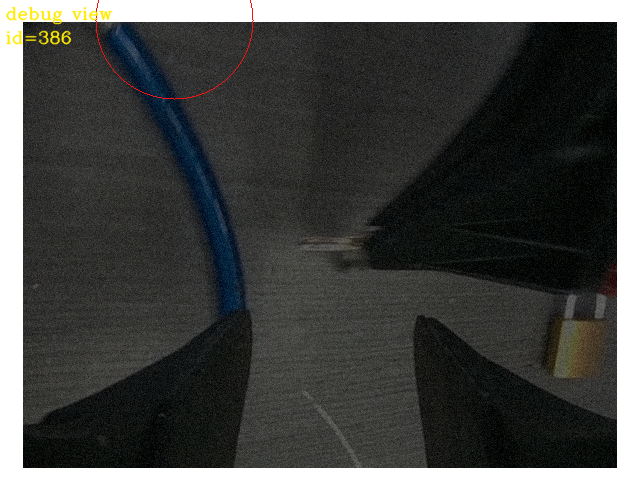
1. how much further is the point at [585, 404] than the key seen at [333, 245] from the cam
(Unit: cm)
I'd say 11.5cm.
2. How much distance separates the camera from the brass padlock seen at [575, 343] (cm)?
I'd say 32.2cm.
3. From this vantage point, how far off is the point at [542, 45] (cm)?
It's 14.0cm away.
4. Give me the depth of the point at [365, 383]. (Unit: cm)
Its depth is about 27.1cm.
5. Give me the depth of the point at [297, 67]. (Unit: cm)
Its depth is about 23.2cm.
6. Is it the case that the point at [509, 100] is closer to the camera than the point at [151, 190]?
yes
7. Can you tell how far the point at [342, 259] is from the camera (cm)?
Looks like 25.5cm.
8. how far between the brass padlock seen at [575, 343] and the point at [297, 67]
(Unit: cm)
I get 24.5cm.
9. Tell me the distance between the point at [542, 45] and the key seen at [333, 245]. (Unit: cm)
The distance is about 13.5cm.
